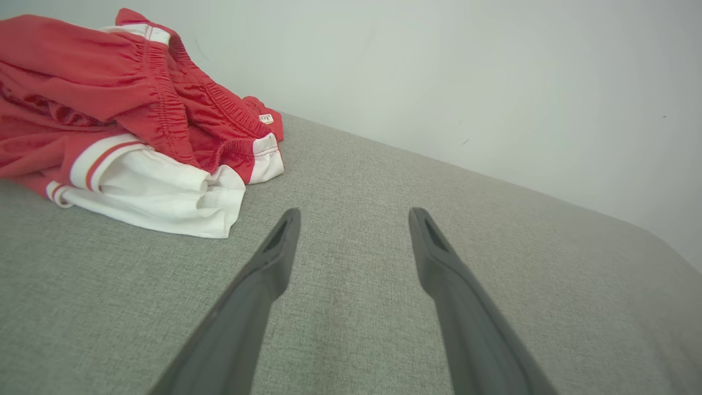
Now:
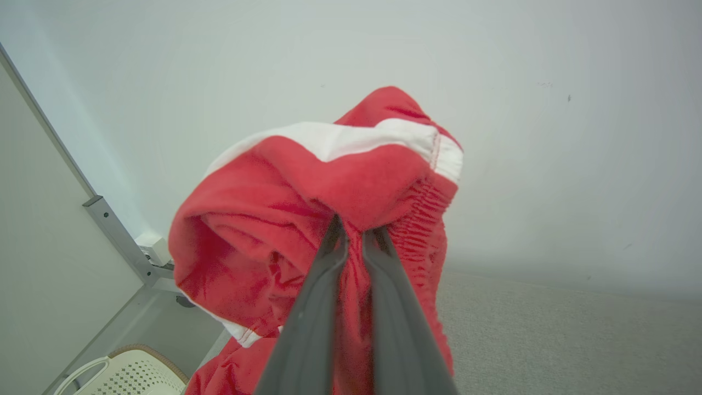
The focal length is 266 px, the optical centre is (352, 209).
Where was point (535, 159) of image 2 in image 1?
[424, 40]
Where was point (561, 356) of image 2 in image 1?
[412, 167]
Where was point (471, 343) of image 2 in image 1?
[342, 147]
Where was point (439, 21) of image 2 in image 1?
out of view
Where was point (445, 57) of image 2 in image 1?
out of view
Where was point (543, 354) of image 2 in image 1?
[398, 163]
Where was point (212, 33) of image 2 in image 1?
out of view
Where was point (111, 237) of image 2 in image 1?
out of view
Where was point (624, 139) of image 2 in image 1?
[490, 37]
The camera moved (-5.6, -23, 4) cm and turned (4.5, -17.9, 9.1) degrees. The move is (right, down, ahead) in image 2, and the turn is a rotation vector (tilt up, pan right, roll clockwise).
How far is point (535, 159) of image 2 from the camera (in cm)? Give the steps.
Match in image 1: (424, 40)
Lens distortion: small
With the camera's turn undone = (424, 40) rotated by (-4.5, 17.9, -9.1) degrees = (488, 32)
Shift in y = 32 - 159 = -127 px
Pixels from centre = 32 - 209 = -177 px
Depth = (focal length × move down - pixels from centre × move ahead) / shift = (266 × (-23) - (-177) × 4) / (-127) = (-6118 - (-708)) / (-127) = -5410 / (-127) = 42.6 cm
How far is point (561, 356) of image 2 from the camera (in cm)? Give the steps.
Match in image 1: (412, 167)
Lens distortion: too large to triangulate
Depth by eye ≈ 30.5 cm
